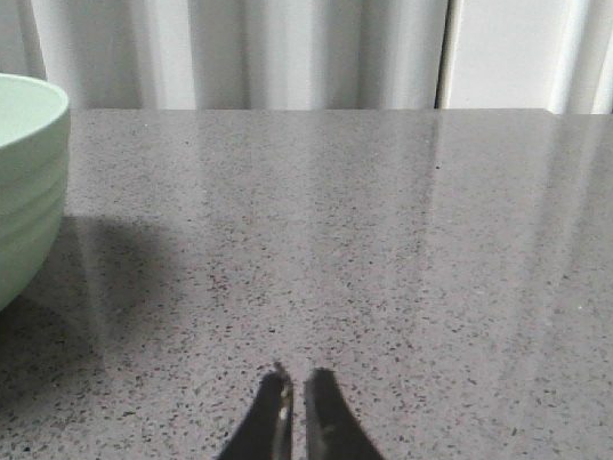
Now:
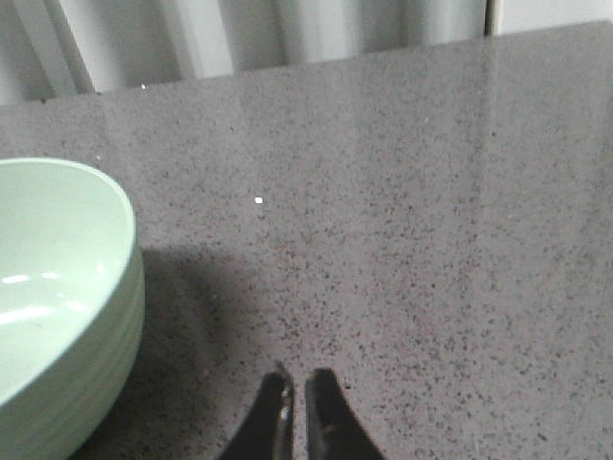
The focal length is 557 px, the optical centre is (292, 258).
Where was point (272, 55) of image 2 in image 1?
[237, 101]
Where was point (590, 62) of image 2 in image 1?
[527, 131]
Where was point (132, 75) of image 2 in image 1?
[95, 101]
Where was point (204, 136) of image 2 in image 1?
[159, 145]
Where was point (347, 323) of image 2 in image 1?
[279, 283]
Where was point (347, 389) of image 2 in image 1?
[271, 333]
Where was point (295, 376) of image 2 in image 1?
[216, 319]
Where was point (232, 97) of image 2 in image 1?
[192, 123]
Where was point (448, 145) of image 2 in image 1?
[394, 171]
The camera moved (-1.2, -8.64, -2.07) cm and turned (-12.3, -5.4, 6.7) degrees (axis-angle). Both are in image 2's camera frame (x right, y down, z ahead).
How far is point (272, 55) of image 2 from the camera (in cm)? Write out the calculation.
Same point in image 1: (237, 101)
Lens distortion: small
Corrected for the turn = (237, 101) rotated by (12.3, 5.4, -6.7) degrees = (260, -32)
Shift in y = -32 - 55 = -87 px
Pixels from centre = -32 - 258 = -290 px
Depth = (focal length · move down - pixels from centre · move ahead) / shift = (557 · (-8.64) - (-290) · (-2.07)) / (-87) = (-4812.48 - 600.3) / (-87) = -5412.78 / (-87) = 62.2 cm
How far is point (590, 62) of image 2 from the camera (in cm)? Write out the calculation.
Same point in image 1: (527, 131)
Lens distortion: small
Corrected for the turn = (527, 131) rotated by (12.3, 5.4, -6.7) degrees = (589, -48)
Shift in y = -48 - 62 = -110 px
Pixels from centre = -48 - 258 = -306 px
Depth = (focal length · move down - pixels from centre · move ahead) / shift = (557 · (-8.64) - (-306) · (-2.07)) / (-110) = (-4812.48 - 633.42) / (-110) = -5445.9 / (-110) = 49.5 cm
